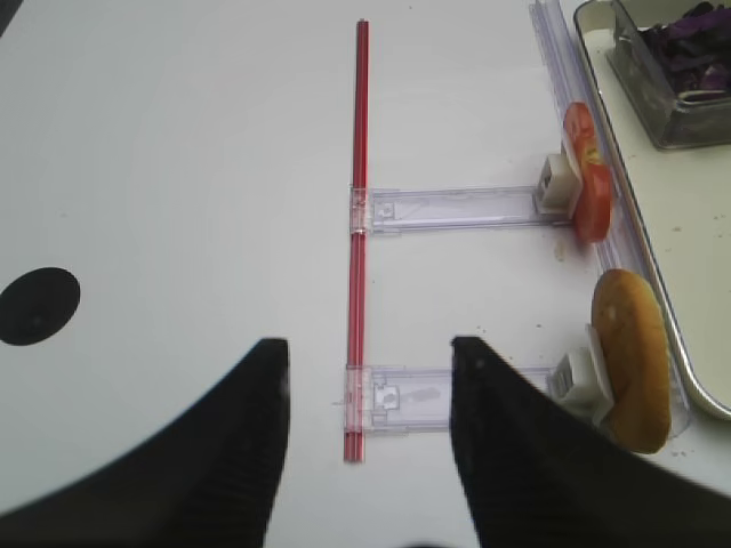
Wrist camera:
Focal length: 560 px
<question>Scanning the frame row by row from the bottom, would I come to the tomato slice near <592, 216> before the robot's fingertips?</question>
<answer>No.</answer>
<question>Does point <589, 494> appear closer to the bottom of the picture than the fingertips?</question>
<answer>Yes.</answer>
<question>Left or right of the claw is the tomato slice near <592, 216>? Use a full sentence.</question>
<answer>In this image, the tomato slice near <592, 216> sits on the gripper's right.</answer>
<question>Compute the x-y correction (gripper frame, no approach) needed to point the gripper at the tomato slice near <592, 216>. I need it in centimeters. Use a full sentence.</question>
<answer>The sideways and vertical offset from the gripper's axis to the tomato slice near <592, 216> is 13.7 centimeters to the right and 3.6 centimeters down.</answer>
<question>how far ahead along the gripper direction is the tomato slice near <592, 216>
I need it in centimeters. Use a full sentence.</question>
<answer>Along where the gripper points, the separation between its tips and the tomato slice near <592, 216> is 21.9 centimeters.</answer>
